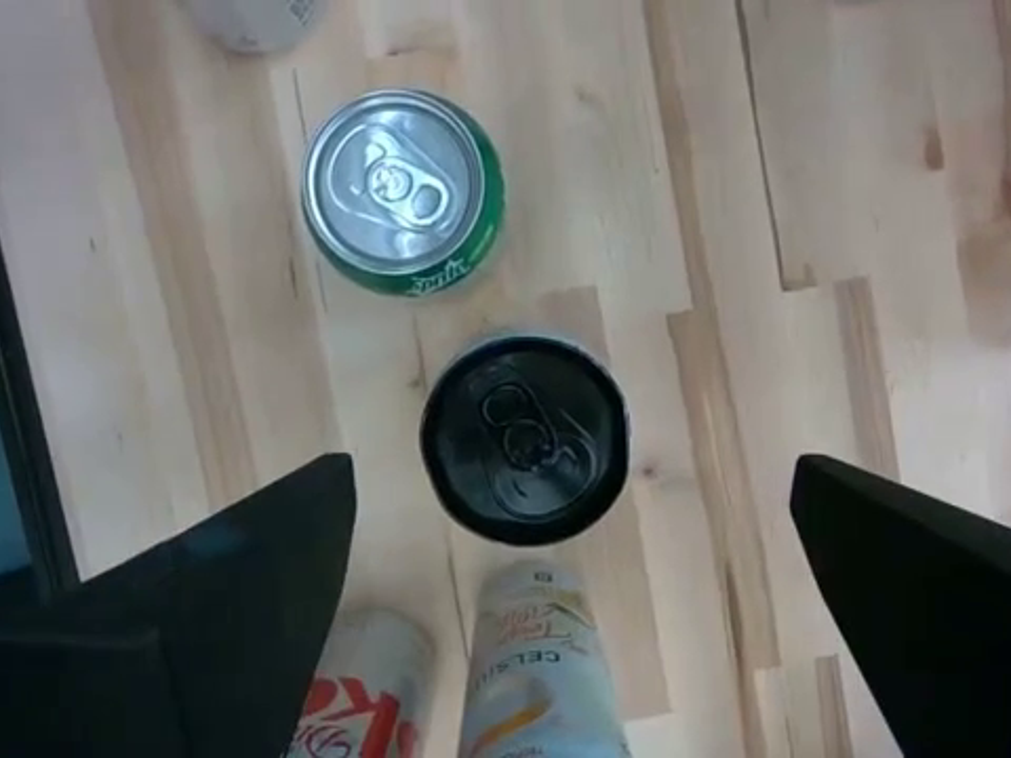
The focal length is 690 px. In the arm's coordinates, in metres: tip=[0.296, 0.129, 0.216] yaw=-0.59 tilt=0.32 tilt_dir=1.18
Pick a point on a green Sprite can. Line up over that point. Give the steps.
Green Sprite can: at (401, 186)
Where the gripper would land: (583, 431)
Offset right in the image ≈ -0.054 m
Offset up in the image ≈ 0.070 m
Image right, in the arm's axes = (cos(yaw), sin(yaw)) = (cos(-0.59), sin(-0.59)) = (0.831, -0.556)
Image up, in the arm's axes = (-sin(yaw), cos(yaw)) = (0.556, 0.831)
Move = offset right × image right + offset up × image up = -0.054 × (0.831, -0.556) + 0.070 × (0.556, 0.831) = (-0.006, 0.088) m
New position = tip + move = (0.296, 0.129) + (-0.006, 0.088) = (0.290, 0.217) m
Distance to move = √((-0.006)² + 0.088²) = 0.088 m
Already lined up (within 0.02 m)? 0.088 ≥ 0.02, so no
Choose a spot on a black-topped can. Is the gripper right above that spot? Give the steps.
Black-topped can: at (525, 441)
Where the gripper would land: (583, 431)
Offset right in the image ≈ -0.015 m
Offset up in the image ≈ -0.003 m
Image right, in the arm's axes = (cos(yaw), sin(yaw)) = (cos(-0.59), sin(-0.59)) = (0.831, -0.556)
Image up, in the arm's axes = (-sin(yaw), cos(yaw)) = (0.556, 0.831)
Move = offset right × image right + offset up × image up = -0.015 × (0.831, -0.556) + (-0.003) × (0.556, 0.831) = (-0.014, 0.006) m
New position = tip + move = (0.296, 0.129) + (-0.014, 0.006) = (0.282, 0.135) m
Distance to move = √((-0.014)² + 0.006²) = 0.015 m
Lined up (within 0.02 m)? 0.015 < 0.02, so yes
